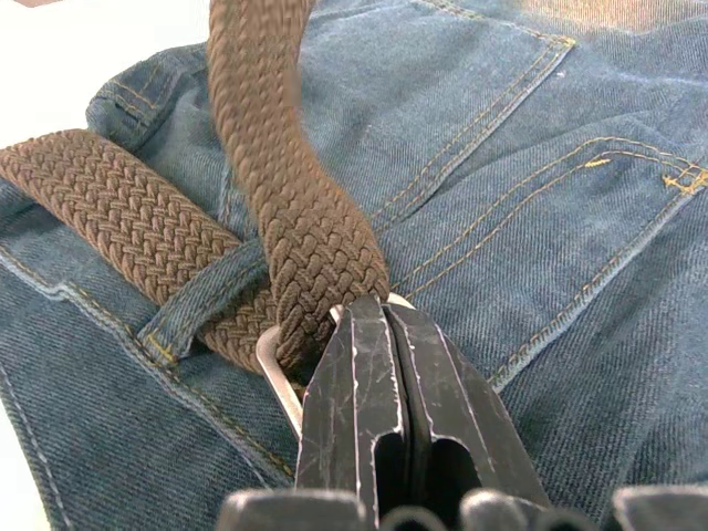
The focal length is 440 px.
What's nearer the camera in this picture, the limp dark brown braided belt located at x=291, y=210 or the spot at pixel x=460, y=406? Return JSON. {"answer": "spot at pixel x=460, y=406"}
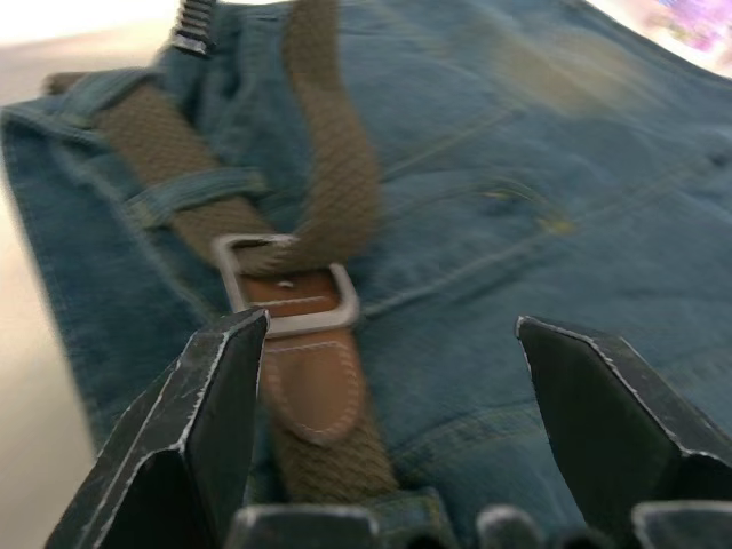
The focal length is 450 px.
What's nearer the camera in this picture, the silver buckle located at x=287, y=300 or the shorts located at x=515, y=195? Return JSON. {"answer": "silver buckle"}
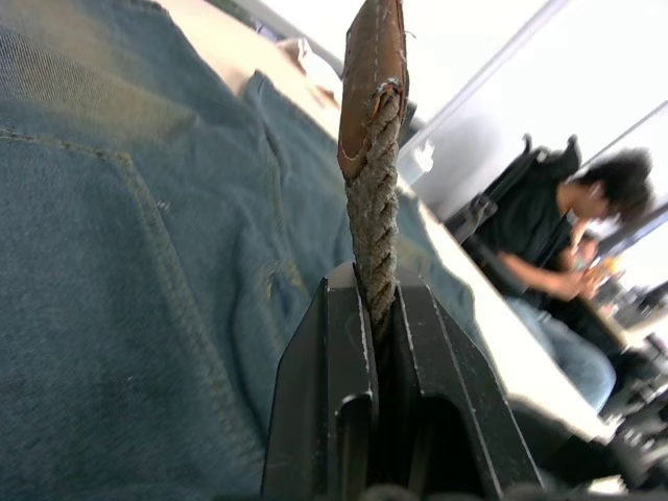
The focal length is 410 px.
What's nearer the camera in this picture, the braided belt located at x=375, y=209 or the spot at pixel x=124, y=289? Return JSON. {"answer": "braided belt located at x=375, y=209"}
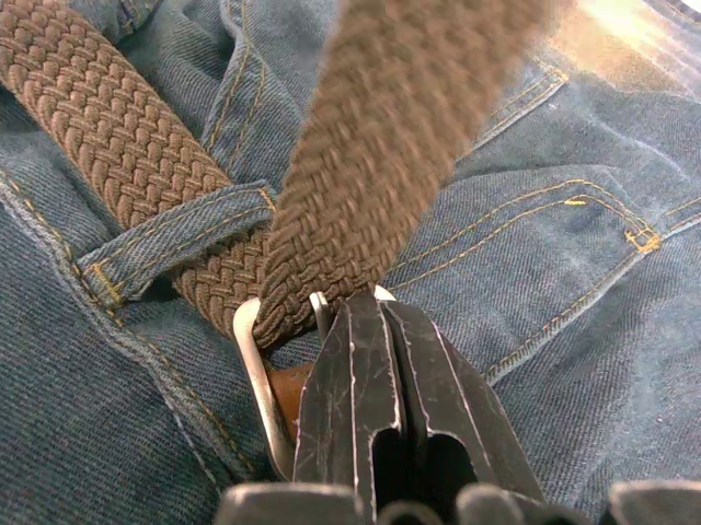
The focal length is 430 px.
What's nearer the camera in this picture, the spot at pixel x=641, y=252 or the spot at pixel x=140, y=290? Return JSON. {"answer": "spot at pixel x=140, y=290"}
